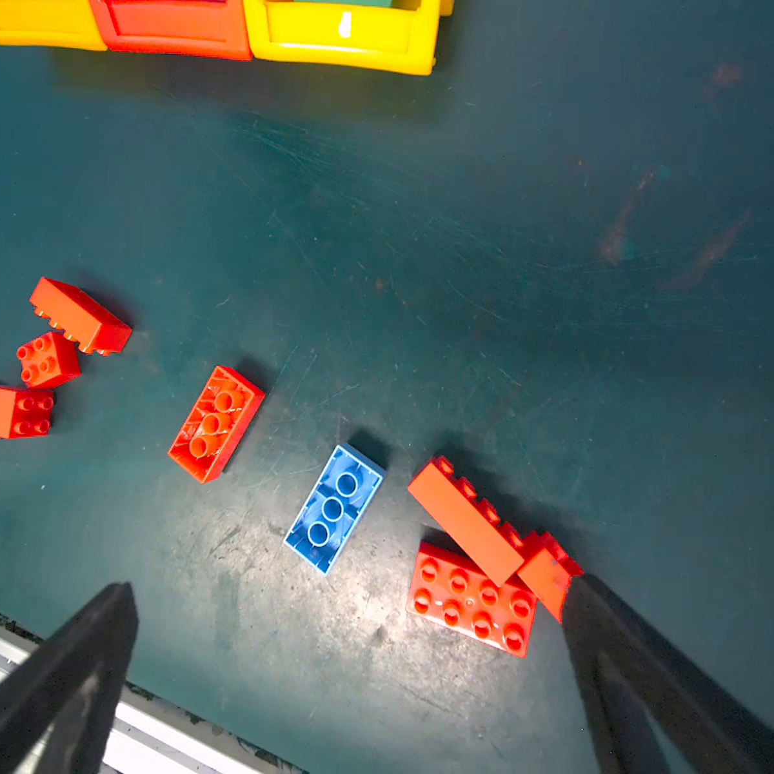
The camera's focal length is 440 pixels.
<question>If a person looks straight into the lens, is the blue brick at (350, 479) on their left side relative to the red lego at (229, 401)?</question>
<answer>Yes.</answer>
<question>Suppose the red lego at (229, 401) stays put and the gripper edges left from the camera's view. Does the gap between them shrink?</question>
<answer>Yes.</answer>
